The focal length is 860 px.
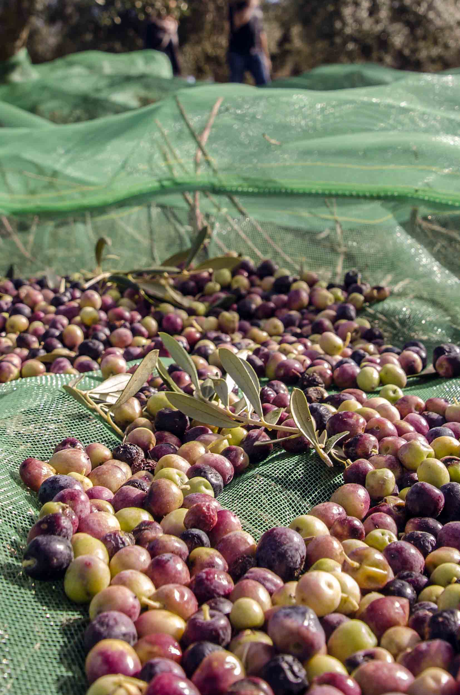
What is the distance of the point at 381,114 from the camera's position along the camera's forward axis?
3.81m

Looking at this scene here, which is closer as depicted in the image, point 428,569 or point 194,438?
point 428,569

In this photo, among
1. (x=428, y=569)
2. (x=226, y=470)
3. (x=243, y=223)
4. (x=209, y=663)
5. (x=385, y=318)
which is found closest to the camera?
(x=209, y=663)

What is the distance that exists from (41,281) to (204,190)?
93cm

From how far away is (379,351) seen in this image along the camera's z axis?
3.23 meters

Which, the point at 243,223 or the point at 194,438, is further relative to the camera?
the point at 243,223

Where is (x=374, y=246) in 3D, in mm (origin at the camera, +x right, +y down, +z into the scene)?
(649, -458, 3855)

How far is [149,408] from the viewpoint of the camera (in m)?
2.50

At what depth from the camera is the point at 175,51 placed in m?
10.5

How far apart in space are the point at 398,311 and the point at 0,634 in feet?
7.64

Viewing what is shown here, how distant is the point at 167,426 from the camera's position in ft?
7.98

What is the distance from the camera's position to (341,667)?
1.57 m

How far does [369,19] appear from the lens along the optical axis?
51.3ft

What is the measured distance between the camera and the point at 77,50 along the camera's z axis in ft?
59.6

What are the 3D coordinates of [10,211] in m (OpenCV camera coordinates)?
(-1.15, -0.72, 4.43)

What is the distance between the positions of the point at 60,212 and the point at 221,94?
1.03m

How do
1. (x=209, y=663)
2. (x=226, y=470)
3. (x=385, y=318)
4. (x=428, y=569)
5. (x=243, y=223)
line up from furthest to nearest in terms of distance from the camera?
1. (x=243, y=223)
2. (x=385, y=318)
3. (x=226, y=470)
4. (x=428, y=569)
5. (x=209, y=663)

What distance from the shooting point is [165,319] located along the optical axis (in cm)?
342

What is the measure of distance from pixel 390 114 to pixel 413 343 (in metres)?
1.16

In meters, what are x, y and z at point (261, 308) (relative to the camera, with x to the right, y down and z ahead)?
(0.13, -0.17, 3.62)

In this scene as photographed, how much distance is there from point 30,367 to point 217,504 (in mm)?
1275

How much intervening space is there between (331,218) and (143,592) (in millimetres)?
2555

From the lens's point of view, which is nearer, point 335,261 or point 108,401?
point 108,401
